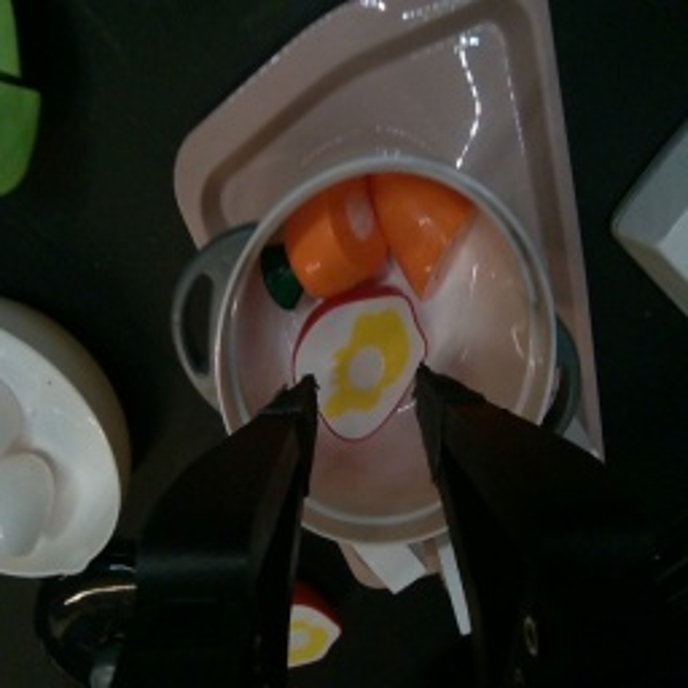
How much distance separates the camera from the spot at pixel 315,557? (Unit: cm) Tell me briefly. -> Depth: 25.9 cm.
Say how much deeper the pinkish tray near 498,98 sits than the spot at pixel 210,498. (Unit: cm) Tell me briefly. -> I'd say 10.0 cm.
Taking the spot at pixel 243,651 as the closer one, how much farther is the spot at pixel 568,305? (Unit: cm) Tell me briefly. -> It's 13.6 cm farther away.
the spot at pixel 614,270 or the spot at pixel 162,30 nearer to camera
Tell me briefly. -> The spot at pixel 162,30 is nearer the lens.
